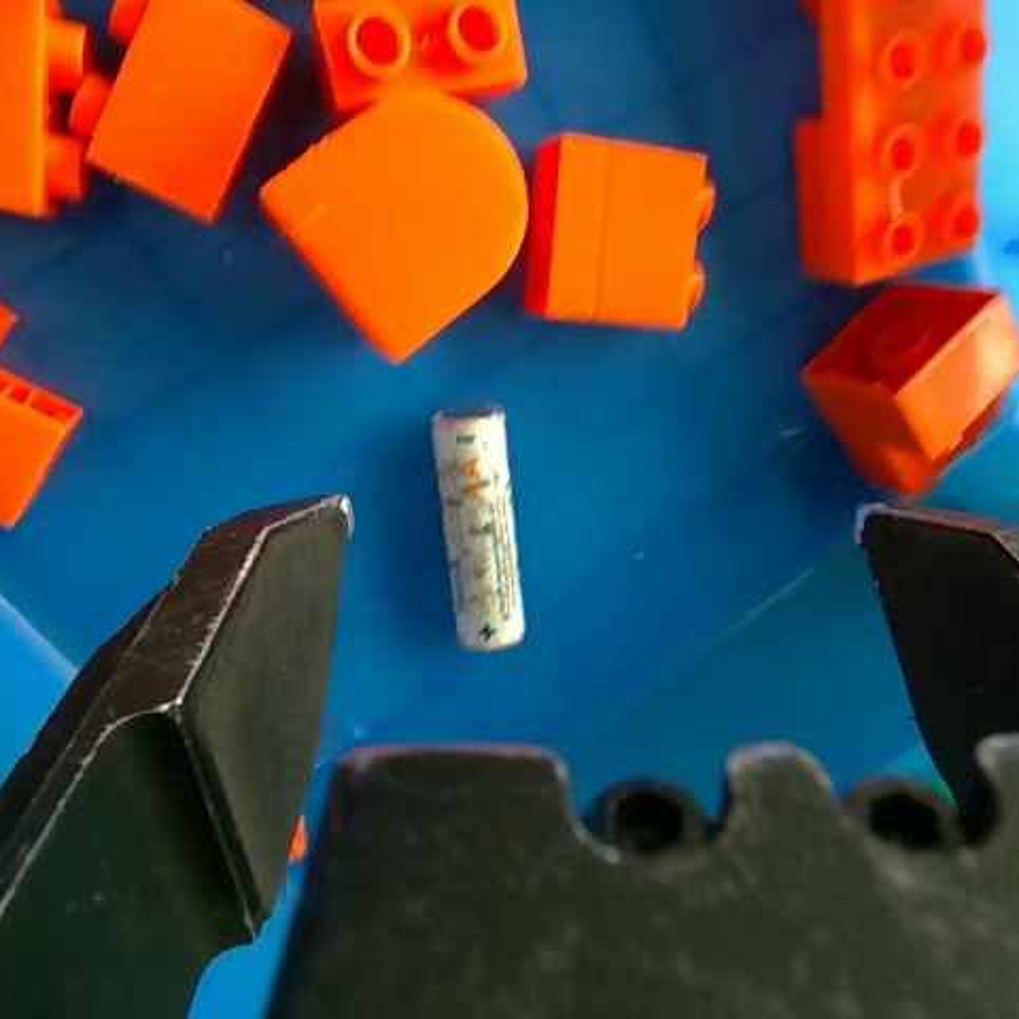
| the battery longest visible dimension | 4.7 centimeters |
| sensor-to-battery distance | 15.1 centimeters |
| the battery est. width | 1.3 centimeters |
